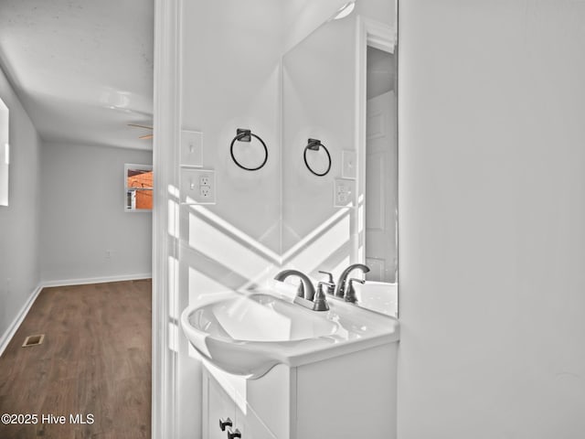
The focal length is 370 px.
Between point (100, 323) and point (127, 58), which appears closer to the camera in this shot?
point (127, 58)

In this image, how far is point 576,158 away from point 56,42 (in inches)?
127

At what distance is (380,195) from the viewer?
46.9 inches

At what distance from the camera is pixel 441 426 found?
3.12 ft

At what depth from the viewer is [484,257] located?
0.85m

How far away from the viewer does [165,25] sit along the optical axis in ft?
4.96

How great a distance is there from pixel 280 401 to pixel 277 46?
151cm

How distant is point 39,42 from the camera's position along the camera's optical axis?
267 centimetres

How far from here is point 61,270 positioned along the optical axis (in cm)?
584

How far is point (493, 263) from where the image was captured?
84cm

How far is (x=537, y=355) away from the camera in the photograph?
29.7 inches

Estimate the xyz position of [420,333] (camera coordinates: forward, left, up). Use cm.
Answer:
(102, -35, -32)

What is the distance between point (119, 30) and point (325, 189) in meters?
2.05

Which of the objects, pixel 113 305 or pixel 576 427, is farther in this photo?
pixel 113 305

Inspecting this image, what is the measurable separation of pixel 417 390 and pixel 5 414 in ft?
7.76

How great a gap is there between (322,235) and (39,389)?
2273mm

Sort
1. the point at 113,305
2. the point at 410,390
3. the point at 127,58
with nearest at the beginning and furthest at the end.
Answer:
the point at 410,390
the point at 127,58
the point at 113,305

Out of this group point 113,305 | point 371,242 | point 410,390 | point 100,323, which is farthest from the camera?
point 113,305

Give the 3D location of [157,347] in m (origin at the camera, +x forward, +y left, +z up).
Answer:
(1.57, 0.57, -0.55)

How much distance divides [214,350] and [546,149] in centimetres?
90

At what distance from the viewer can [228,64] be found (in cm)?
161

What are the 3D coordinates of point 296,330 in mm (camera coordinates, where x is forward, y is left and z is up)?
(1302, -15, -393)
